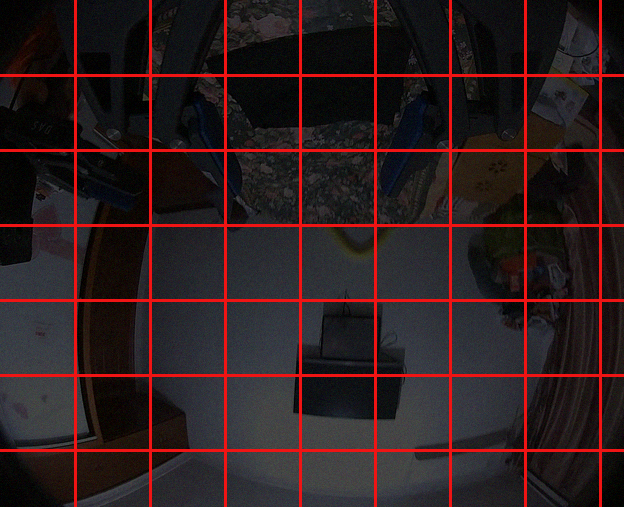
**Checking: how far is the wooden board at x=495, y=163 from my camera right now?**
1.9 ft.

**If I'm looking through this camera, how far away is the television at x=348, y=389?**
4.6 ft.

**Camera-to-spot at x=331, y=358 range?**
4.9 ft.

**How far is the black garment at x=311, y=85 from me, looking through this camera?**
1.1 ft.

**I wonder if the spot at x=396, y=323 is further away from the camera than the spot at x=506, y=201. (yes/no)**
Yes.

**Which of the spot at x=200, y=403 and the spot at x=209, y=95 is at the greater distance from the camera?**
The spot at x=200, y=403.

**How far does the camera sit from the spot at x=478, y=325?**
4.6 ft.

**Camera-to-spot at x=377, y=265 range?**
5.5 ft.

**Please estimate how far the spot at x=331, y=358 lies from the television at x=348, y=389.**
0.8 ft.

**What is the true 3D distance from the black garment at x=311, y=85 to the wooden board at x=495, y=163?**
2.1 ft.

